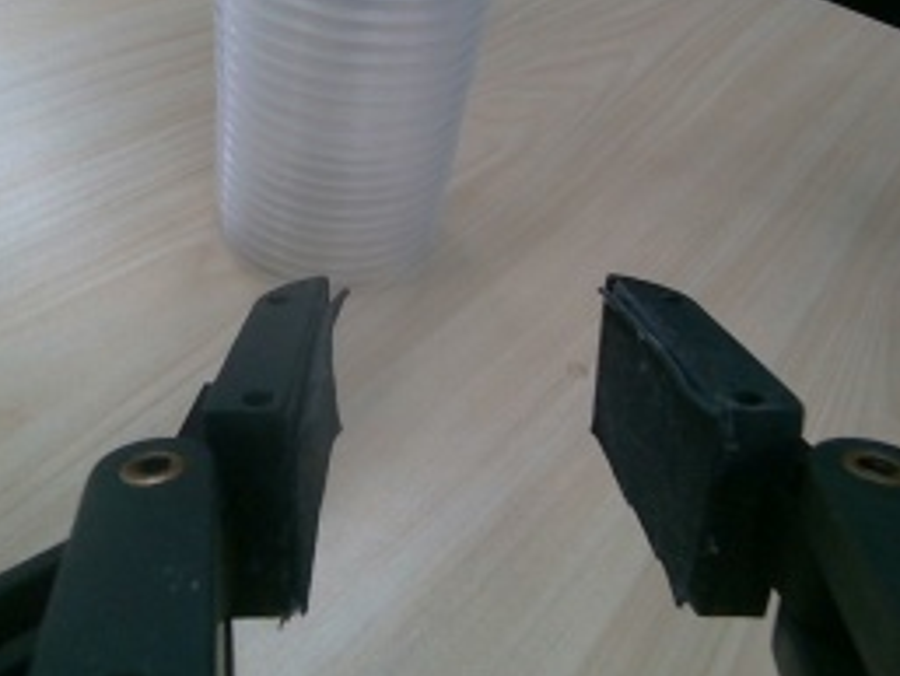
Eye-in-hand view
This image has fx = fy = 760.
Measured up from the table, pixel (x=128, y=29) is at 0.0 cm.
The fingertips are 7.8 cm off the table.
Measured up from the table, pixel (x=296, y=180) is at 3.7 cm.
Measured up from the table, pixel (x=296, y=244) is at 1.6 cm.
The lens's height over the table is 16.1 cm.
